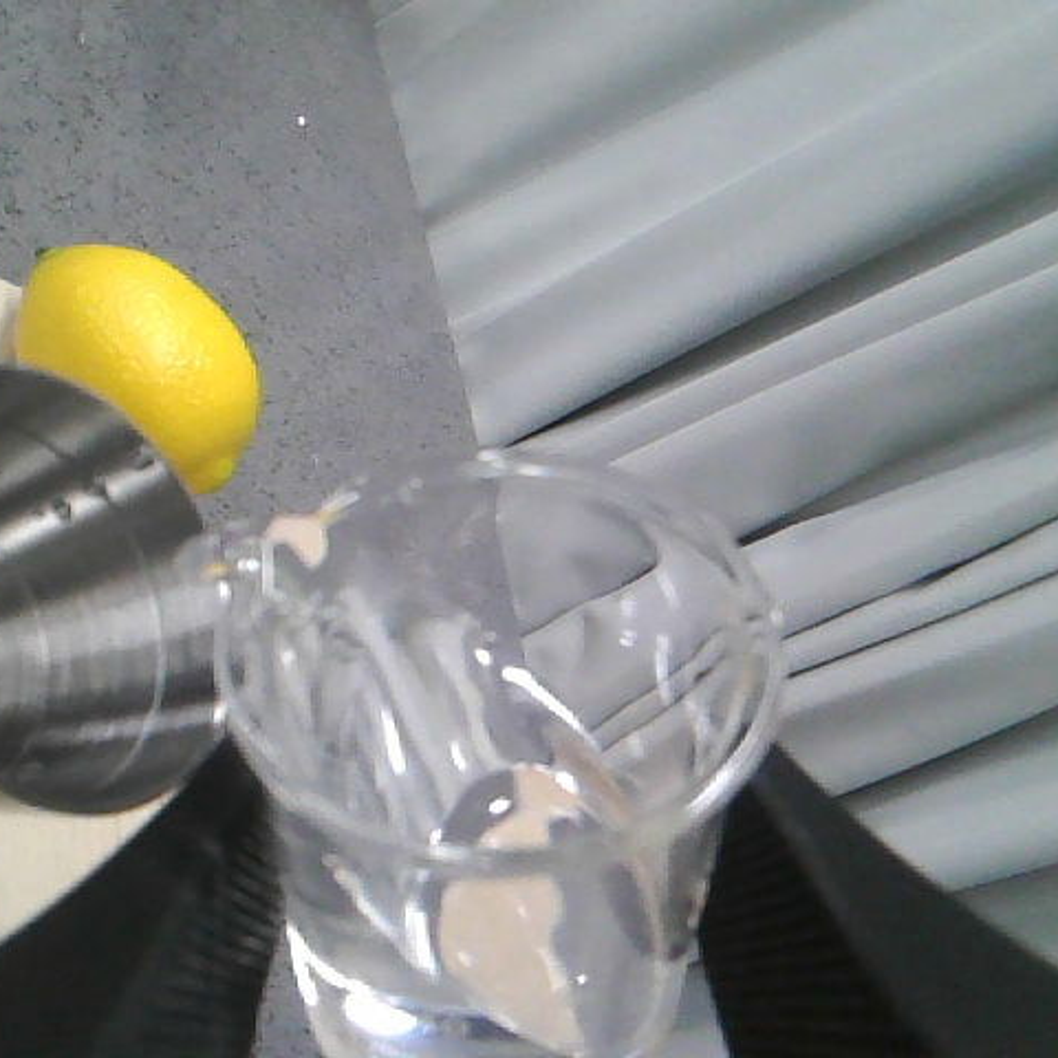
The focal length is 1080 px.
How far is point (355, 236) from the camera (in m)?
0.67
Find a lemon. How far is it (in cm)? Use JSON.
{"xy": [111, 318], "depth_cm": 32.4}
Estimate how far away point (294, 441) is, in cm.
52.1
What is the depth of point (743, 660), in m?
0.17
